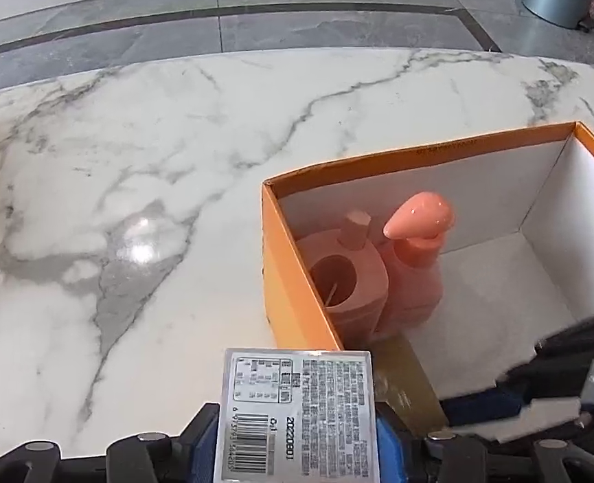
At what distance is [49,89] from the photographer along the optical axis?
488mm

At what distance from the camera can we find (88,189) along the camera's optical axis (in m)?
0.398

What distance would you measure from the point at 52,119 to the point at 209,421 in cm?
43.0

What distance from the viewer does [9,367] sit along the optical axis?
0.982 ft

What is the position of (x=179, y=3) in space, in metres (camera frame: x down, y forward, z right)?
(-0.744, 1.443, -0.360)

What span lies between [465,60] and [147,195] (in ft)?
1.267

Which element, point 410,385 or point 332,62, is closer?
point 410,385

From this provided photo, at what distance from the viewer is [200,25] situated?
53.50 inches

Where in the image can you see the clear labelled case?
(300, 440)

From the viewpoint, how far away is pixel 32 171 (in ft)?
1.348

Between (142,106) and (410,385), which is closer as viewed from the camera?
(410,385)

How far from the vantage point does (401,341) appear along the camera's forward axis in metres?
0.272

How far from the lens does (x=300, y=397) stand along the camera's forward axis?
13.7 cm

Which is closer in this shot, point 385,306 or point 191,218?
point 385,306

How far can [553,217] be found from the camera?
0.342m

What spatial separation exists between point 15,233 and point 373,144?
0.311 metres

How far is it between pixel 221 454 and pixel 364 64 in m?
0.476

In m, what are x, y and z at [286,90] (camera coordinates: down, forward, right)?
(-0.147, 0.485, -0.011)
